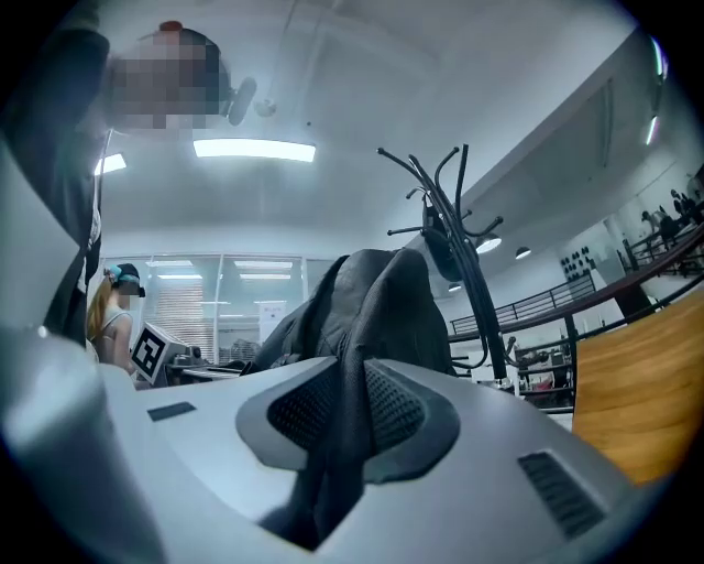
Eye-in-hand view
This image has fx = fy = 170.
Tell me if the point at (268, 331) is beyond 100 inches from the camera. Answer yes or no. no
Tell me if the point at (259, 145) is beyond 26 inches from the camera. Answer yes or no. yes
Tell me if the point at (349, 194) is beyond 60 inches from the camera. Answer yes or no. yes
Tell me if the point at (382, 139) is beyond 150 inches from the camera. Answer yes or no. no
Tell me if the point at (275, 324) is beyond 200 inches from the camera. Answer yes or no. no
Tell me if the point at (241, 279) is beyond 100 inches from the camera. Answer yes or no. no
